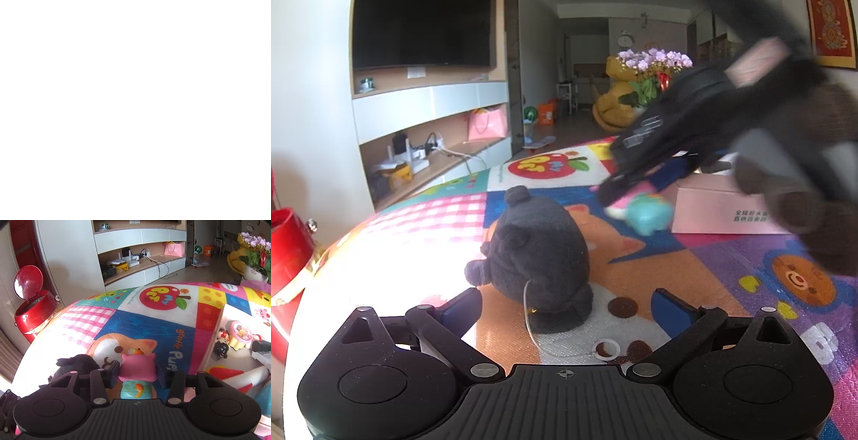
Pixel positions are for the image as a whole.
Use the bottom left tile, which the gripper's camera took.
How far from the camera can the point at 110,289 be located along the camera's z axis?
3.896 feet

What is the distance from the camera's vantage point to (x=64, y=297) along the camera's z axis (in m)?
0.883

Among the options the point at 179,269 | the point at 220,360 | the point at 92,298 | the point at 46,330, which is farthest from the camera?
the point at 179,269

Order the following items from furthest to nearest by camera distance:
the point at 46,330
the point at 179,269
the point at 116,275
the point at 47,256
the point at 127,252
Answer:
the point at 179,269
the point at 127,252
the point at 116,275
the point at 47,256
the point at 46,330

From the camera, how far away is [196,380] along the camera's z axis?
79 mm

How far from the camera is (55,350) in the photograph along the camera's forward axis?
0.816 feet

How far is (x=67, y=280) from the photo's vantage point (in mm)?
832

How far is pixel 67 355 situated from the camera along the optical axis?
23.7 centimetres

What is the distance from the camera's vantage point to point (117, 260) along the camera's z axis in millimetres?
1295

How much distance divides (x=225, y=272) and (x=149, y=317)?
2.776 m

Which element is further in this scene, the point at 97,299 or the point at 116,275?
the point at 116,275

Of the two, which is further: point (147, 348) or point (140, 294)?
point (140, 294)

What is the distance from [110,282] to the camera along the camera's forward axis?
1146mm

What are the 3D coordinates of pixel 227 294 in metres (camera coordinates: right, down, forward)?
(0.298, -0.133, 0.324)

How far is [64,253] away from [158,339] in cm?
96.1

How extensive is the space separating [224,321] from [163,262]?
1626mm

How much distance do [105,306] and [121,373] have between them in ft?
0.838

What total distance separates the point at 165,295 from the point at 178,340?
157mm

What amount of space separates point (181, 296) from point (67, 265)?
900 mm

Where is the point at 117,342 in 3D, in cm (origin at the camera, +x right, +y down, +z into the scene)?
(-3.9, 1.6, 25.2)

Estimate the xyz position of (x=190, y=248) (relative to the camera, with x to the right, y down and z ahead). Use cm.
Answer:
(100.0, -161.2, 183.3)

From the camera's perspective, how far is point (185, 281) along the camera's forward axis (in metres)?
1.564

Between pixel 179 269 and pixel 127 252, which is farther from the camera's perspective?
pixel 179 269
